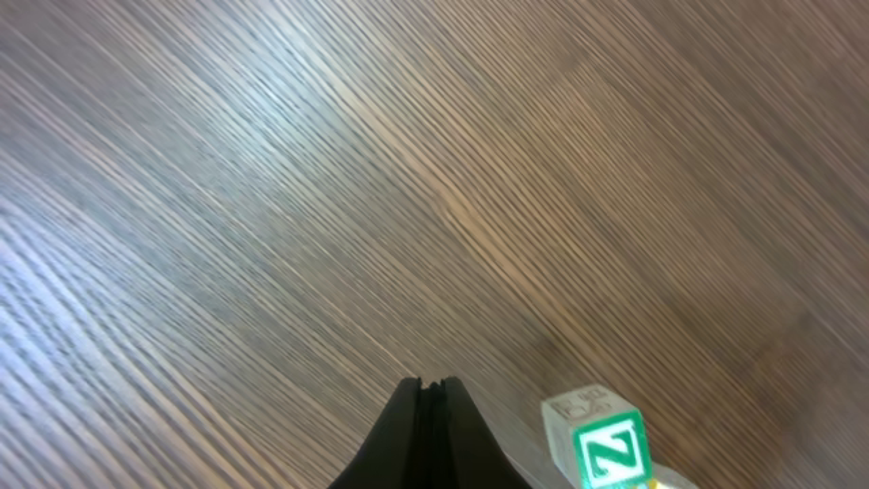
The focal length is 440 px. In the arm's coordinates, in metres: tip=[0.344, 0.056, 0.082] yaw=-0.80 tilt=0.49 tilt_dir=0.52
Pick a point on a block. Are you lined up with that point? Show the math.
Block: at (592, 421)
Where the gripper would land: (403, 328)
Error right in the picture ≈ 0.071 m
Error up in the picture ≈ -0.031 m
Picture right, in the arm's axes = (cos(yaw), sin(yaw)) = (cos(-0.80), sin(-0.80)) = (0.697, -0.717)
Picture up, in the arm's axes = (-sin(yaw), cos(yaw)) = (0.717, 0.697)
Move = error right * picture right + error up * picture up = 0.071 * (0.697, -0.717) + (-0.031) * (0.717, 0.697) = (0.027, -0.073) m
Goal = tip + move = (0.344, 0.056) + (0.027, -0.073) = (0.371, -0.017) m
Distance to move = sqrt(0.027^2 + (-0.073)^2) = 0.078 m
Lined up (within 0.02 m)? 0.078 >= 0.02, so no
